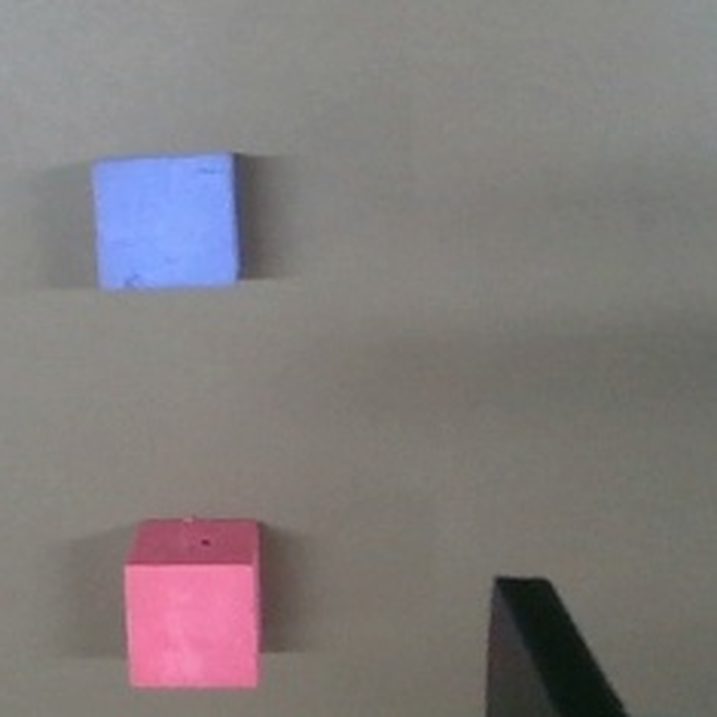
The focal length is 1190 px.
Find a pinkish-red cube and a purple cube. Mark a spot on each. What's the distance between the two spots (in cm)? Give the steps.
Pinkish-red cube: at (193, 605), depth ≈ 54.2 cm
Purple cube: at (169, 218), depth ≈ 52.7 cm
Offset across the image ≈ 17.9 cm
Depth offset = 54.2 - 52.7 = 1.5 cm
Total distance = √(offset across the image² + depth offset²) = √(17.9² + 1.5²) = 18.0 cm
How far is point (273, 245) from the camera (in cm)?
58.9
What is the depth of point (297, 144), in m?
0.58
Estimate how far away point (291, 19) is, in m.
0.58
